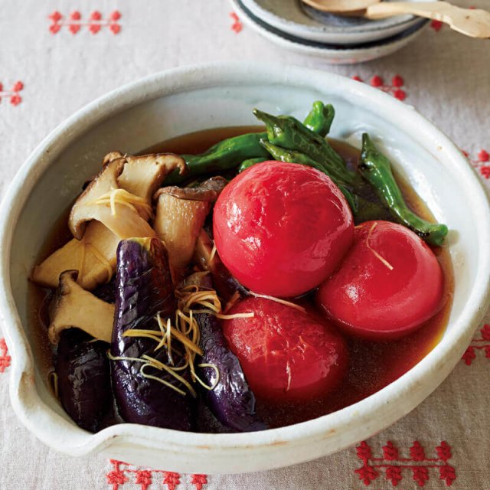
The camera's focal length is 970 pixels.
Length of the sliced mushroom located at x=104, y=222 (longest side) (centimetres)?
Answer: about 7.9 cm
For my lab report, what is the width of the peeled red tomato located at x=282, y=227 (centimetres)?
Answer: about 6.1 cm
width of the sliced mushroom located at x=104, y=222 (centimetres)?
Answer: about 3.9 cm
Give the depth of the peeled red tomato located at x=282, y=227 relative to the camera. (in centimetres)
Answer: about 42.0 cm
